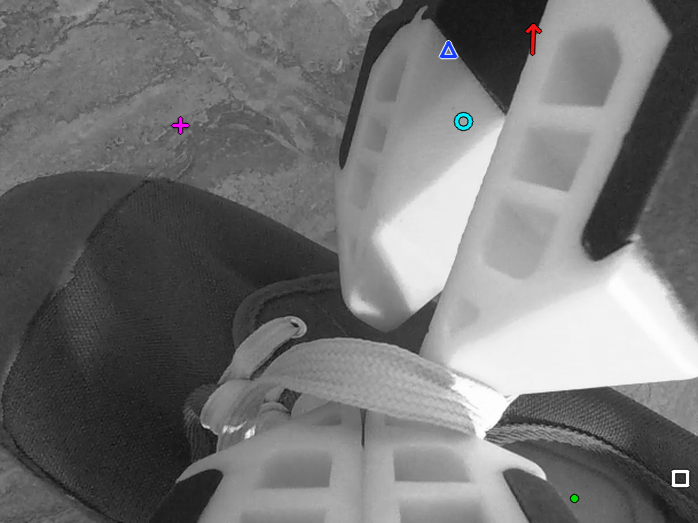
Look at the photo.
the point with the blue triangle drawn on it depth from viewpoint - 90 mm.
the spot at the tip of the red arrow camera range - 97 mm.
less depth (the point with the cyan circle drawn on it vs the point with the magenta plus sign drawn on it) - The point with the cyan circle drawn on it.
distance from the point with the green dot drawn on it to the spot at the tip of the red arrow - 132 mm.
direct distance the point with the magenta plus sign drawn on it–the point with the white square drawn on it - 232 mm.
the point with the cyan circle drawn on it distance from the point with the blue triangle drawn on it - 15 mm.
